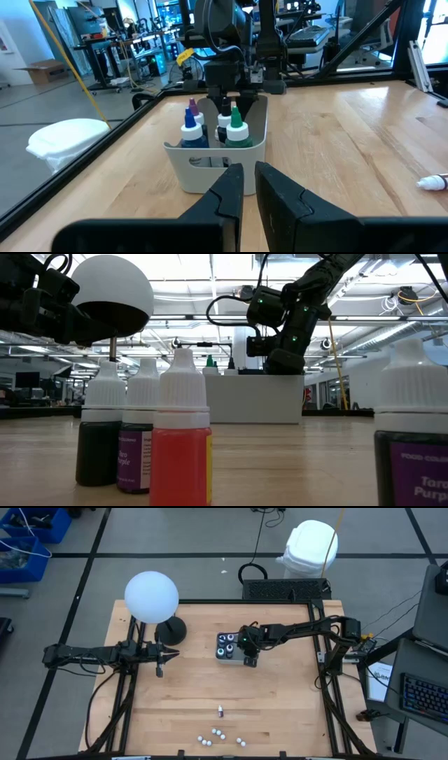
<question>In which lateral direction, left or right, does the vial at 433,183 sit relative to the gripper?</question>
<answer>Right</answer>
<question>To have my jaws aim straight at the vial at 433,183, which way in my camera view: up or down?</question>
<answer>Down</answer>
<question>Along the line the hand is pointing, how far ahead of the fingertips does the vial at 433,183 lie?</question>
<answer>137 mm</answer>
